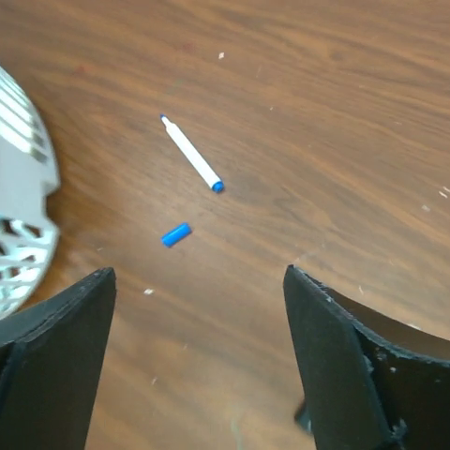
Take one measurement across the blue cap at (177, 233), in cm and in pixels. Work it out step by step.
True size ≈ 3.2 cm
Opposite edges: (163, 243), (188, 226)
Apparent size = √((188 − 163)² + (243 − 226)²) = 30 px
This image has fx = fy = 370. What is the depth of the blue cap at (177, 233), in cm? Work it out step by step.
Depth = focal length × true size / apparent size = 370 × 3.2 / 30 = 39.5 cm
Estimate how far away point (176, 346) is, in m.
0.37
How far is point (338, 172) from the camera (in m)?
0.37
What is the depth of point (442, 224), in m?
0.34
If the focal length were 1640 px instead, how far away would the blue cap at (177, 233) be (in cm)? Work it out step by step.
Depth = focal length × true size / apparent size = 1640 × 3.2 / 30 = 174.9 cm
